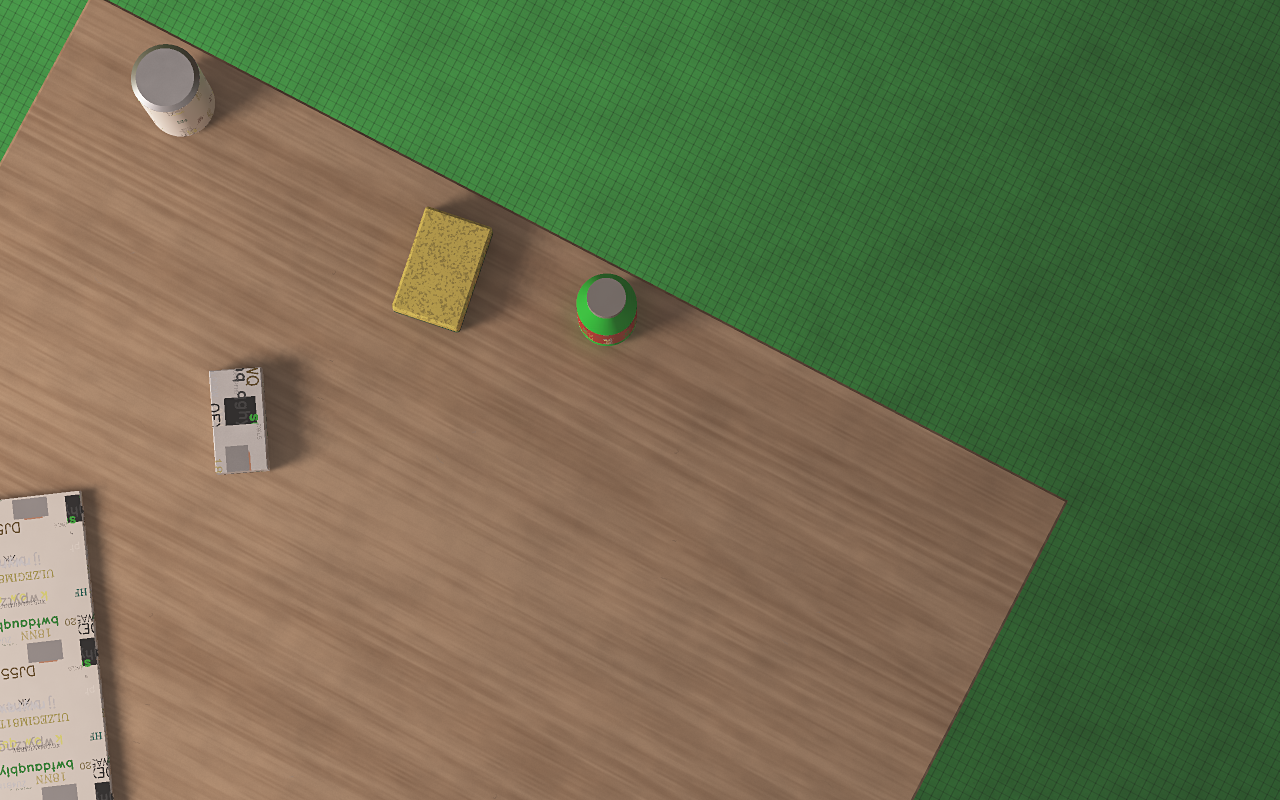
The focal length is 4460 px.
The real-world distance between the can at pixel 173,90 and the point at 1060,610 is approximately 1.21 m.
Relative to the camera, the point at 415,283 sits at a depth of 3.52 m.
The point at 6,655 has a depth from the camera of 3.51 m.
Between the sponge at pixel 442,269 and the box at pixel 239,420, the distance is 0.20 m.
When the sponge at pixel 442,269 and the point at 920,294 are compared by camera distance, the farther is the point at 920,294.
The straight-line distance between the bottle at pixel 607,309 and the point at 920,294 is 0.93 m.
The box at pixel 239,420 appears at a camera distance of 3.51 m.
